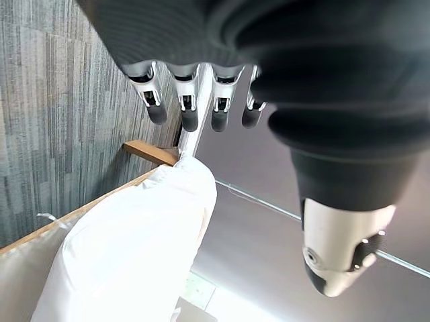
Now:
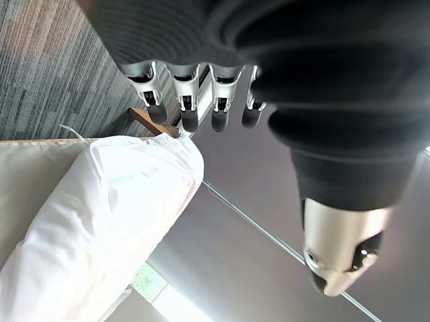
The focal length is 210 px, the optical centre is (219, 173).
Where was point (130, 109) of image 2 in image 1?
[123, 144]
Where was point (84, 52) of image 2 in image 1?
[52, 115]
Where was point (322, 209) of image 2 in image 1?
on the gripper
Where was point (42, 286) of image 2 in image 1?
out of view
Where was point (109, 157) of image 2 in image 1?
[91, 243]
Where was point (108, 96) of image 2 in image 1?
[96, 143]
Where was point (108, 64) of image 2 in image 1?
[82, 114]
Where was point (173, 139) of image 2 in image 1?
[172, 169]
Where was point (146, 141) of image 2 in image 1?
[142, 184]
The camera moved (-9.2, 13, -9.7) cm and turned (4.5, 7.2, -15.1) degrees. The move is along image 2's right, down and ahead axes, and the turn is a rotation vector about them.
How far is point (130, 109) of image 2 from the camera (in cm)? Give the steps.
Match in image 1: (123, 144)
Lens distortion: small
Without the rotation = (123, 144) rotated by (-4.5, -7.2, 15.1) degrees = (100, 130)
Shift in x = 100 - 130 = -30 px
Pixels from centre = 100 - 219 = -119 px
Depth = (focal length · move right - pixels from centre · move ahead) / shift = (210 · (-9.2) - (-119) · (-9.7)) / (-30) = (-1932 - 1154.3) / (-30) = -3086.3 / (-30) = 102.9 cm
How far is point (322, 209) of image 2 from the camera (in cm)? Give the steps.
Match in image 1: it moves with the camera, so can't triangulate
Depth ≈ 8.9 cm
